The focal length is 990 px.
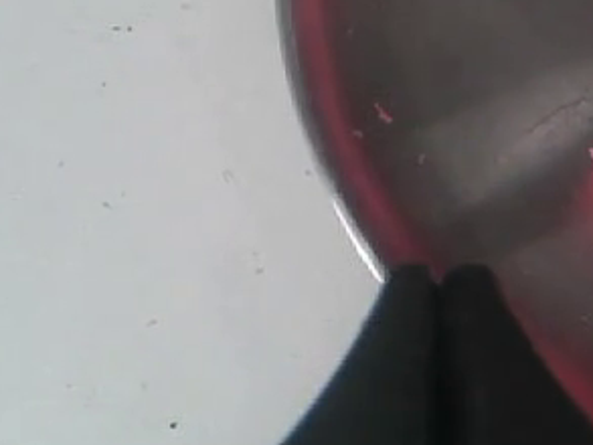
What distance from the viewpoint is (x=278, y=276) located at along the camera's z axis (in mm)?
253

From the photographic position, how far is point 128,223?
0.26 metres

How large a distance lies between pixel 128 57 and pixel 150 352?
0.07m

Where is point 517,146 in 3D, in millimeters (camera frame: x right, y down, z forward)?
(55, -18, 244)

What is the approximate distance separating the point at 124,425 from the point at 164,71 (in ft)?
0.28

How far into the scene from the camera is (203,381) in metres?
0.25

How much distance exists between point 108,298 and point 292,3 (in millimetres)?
86

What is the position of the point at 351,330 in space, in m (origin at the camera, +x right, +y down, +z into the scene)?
(0.014, 0.026, 0.250)

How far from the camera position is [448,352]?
95 mm

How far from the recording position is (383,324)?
0.10m

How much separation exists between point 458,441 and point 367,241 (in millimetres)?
158

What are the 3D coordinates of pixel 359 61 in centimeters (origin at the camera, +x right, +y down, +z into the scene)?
(1.5, -4.0, 25.1)

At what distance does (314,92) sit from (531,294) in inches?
2.87

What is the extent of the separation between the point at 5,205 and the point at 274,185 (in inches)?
2.63

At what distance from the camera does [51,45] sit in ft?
0.86

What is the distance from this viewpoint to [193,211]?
0.843ft

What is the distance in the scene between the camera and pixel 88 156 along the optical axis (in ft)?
0.86

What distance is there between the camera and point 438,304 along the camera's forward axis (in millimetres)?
105
